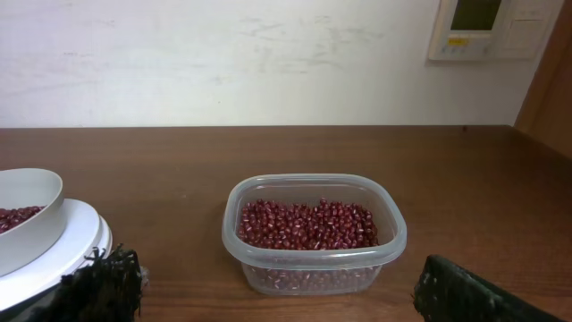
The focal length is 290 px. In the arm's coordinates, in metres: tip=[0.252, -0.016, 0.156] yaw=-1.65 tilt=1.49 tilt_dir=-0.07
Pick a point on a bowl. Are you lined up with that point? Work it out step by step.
Bowl: pixel (289, 272)
Going straight down, the gripper lands: below the picture
Error right in the picture: about 0.004 m
Error up in the picture: about 0.102 m
Picture right, in the arm's axes = (cos(yaw), sin(yaw)) = (cos(-1.65), sin(-1.65)) = (-0.079, -0.997)
Picture up, in the arm's axes = (-sin(yaw), cos(yaw)) = (0.997, -0.079)
Move = error right * picture right + error up * picture up = 0.004 * (-0.079, -0.997) + 0.102 * (0.997, -0.079) = (0.101, -0.012) m
Goal = tip + move = (0.252, -0.016) + (0.101, -0.012) = (0.353, -0.028) m
Distance to move = sqrt(0.101^2 + (-0.012)^2) = 0.102 m
Lined up (within 0.02 m)? 0.102 >= 0.02, so no
